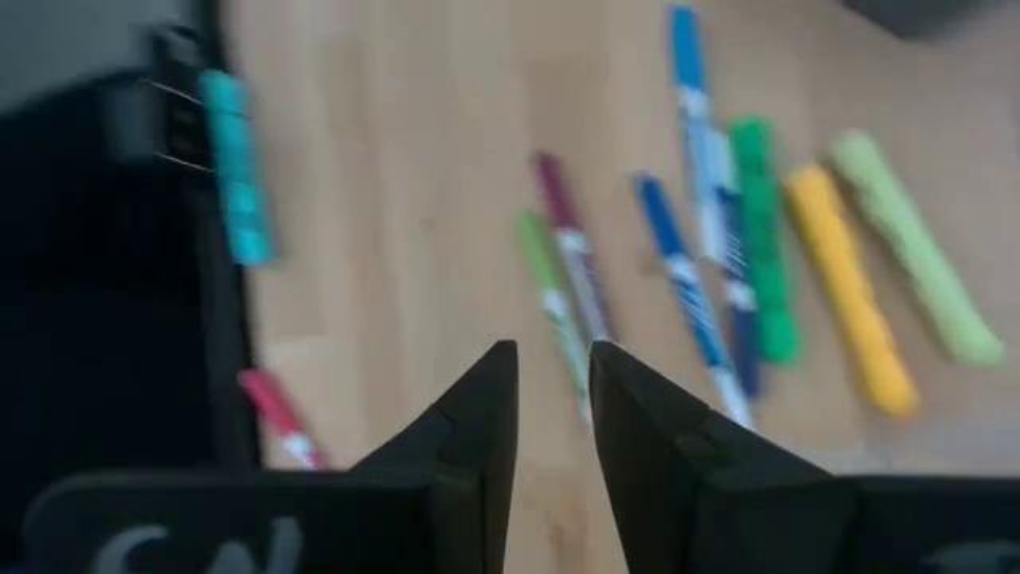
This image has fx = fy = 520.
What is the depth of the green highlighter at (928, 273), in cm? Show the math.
Actual size ≈ 12.6 cm
Opposite edges: (843, 137), (985, 364)
Apparent size = √((985 − 843)² + (364 − 137)²) = 268 px
Distance = focal length × actual size / apparent size = 520 × 12.6 / 268 = 24.4 cm
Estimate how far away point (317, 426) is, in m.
0.286
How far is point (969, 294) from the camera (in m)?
0.243
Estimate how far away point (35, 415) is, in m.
0.359
